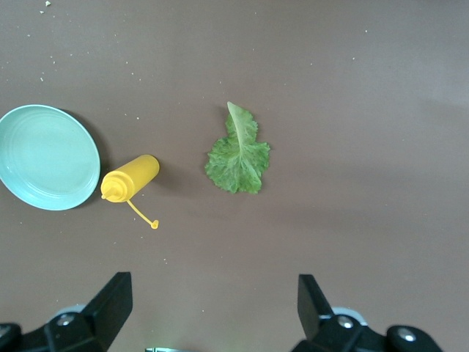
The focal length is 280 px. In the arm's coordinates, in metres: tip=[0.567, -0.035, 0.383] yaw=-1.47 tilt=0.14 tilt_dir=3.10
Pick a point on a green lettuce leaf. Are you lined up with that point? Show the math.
Green lettuce leaf: at (238, 159)
Going straight down, the gripper lands at: (232, 160)
Gap right in the picture ≈ 0.011 m
Gap up in the picture ≈ 0.001 m
Picture right, in the arm's axes = (cos(yaw), sin(yaw)) = (cos(-1.47), sin(-1.47)) = (0.101, -0.995)
Picture up, in the arm's axes = (-sin(yaw), cos(yaw)) = (0.995, 0.101)
Move = gap right · picture right + gap up · picture up = 0.011 · (0.101, -0.995) + 0.001 · (0.995, 0.101) = (0.002, -0.011) m
New position = tip + move = (0.567, -0.035) + (0.002, -0.011) = (0.569, -0.046) m
Length of the move = √(0.002² + (-0.011)²) = 0.011 m
Lined up (within 0.02 m)? 0.011 < 0.02, so yes
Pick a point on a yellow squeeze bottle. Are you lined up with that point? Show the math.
Yellow squeeze bottle: at (122, 182)
Going straight down, the gripper lands at: (232, 160)
Gap right in the picture ≈ -0.151 m
Gap up in the picture ≈ -0.007 m
Picture right, in the arm's axes = (cos(yaw), sin(yaw)) = (cos(-1.47), sin(-1.47)) = (0.101, -0.995)
Picture up, in the arm's axes = (-sin(yaw), cos(yaw)) = (0.995, 0.101)
Move = gap right · picture right + gap up · picture up = -0.151 · (0.101, -0.995) + (-0.007) · (0.995, 0.101) = (-0.022, 0.150) m
New position = tip + move = (0.567, -0.035) + (-0.022, 0.150) = (0.545, 0.115) m
Length of the move = √((-0.022)² + 0.150²) = 0.152 m
Lined up (within 0.02 m)? 0.152 ≥ 0.02, so no
